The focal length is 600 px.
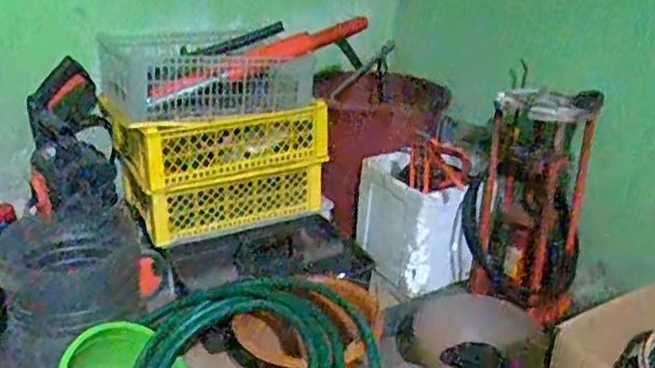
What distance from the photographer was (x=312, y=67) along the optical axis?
1.31 metres

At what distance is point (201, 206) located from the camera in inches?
49.71

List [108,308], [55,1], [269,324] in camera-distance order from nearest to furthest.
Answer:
1. [269,324]
2. [108,308]
3. [55,1]

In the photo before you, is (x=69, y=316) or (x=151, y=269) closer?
(x=69, y=316)

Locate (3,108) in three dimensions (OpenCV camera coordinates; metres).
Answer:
(-0.713, -0.167, 1.327)

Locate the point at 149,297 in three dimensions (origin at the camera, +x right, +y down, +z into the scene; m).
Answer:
(-0.375, 0.239, 1.268)

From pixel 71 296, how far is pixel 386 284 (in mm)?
653

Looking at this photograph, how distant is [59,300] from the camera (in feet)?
3.61

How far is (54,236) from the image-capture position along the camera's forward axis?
1154 mm

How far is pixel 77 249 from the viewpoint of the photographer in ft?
3.81

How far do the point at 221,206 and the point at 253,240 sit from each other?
10.2 centimetres

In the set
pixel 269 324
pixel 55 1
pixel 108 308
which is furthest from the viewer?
pixel 55 1

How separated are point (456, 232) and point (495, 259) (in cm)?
10.1

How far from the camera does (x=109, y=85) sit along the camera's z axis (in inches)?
51.06

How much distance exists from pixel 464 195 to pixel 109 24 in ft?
2.68

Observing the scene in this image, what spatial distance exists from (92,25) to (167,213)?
0.43m

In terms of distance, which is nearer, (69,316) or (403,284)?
(69,316)

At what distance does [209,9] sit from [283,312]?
2.010 ft

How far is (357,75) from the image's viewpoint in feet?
4.55

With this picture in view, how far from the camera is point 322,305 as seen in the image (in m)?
1.02

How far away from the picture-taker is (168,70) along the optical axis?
1.15 meters

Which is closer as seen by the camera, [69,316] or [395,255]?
[69,316]

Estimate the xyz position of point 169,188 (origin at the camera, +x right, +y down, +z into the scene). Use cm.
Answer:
(-31.6, 1.0, 120.7)
